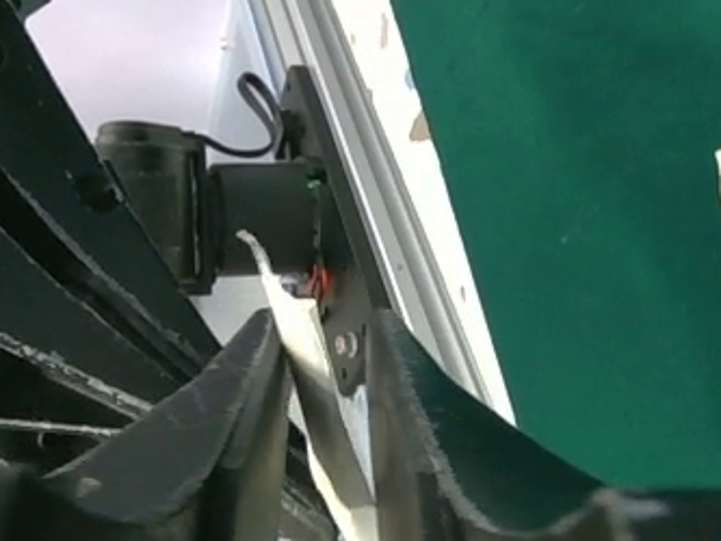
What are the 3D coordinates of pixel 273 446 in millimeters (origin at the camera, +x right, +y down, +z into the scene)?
(-13, 27, 131)

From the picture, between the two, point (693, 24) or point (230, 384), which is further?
point (693, 24)

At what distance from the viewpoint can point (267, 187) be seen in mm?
452

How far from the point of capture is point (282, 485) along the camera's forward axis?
0.16 metres

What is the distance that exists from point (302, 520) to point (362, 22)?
0.32 m

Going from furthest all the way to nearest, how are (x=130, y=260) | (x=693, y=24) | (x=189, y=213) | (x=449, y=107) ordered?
1. (x=189, y=213)
2. (x=449, y=107)
3. (x=693, y=24)
4. (x=130, y=260)

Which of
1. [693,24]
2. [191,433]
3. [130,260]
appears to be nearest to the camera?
[191,433]

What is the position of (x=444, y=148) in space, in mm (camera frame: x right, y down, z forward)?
(34, -50, 346)

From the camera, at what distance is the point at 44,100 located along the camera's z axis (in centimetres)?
16.2

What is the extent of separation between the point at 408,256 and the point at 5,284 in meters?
0.25

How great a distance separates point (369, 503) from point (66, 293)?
6.7 cm

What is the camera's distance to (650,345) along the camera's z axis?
9.28 inches

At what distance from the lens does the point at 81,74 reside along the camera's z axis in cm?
71.8

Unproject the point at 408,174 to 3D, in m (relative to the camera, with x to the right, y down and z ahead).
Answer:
(0.021, -0.044, 0.385)

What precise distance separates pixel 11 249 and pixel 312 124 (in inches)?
13.41

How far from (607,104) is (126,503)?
0.21m

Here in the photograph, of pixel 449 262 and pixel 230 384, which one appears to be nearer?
pixel 230 384

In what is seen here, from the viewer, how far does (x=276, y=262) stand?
1.491ft

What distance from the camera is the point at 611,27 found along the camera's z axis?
0.24 m

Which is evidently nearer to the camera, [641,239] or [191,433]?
[191,433]

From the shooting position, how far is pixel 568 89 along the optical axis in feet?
0.87

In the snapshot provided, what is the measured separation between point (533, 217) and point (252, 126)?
1.290ft

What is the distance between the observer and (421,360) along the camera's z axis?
4.65 inches
